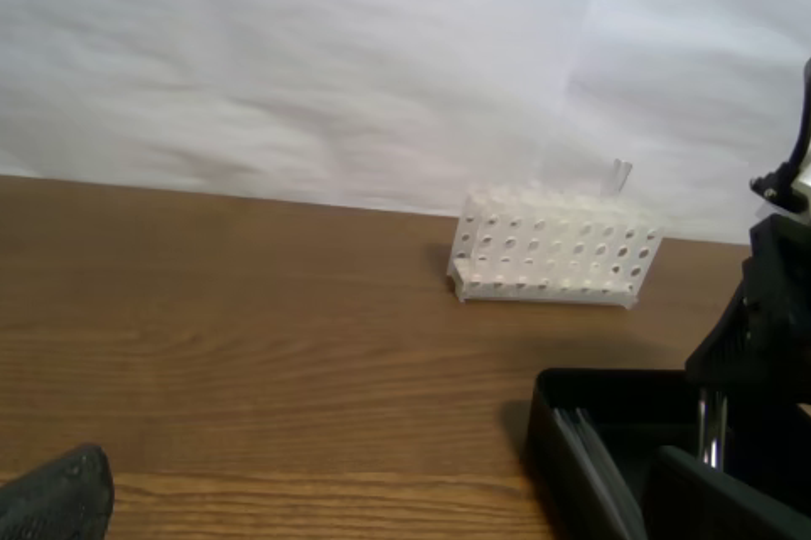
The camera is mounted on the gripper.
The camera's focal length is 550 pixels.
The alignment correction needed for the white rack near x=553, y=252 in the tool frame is 137 millimeters right and 124 millimeters down.
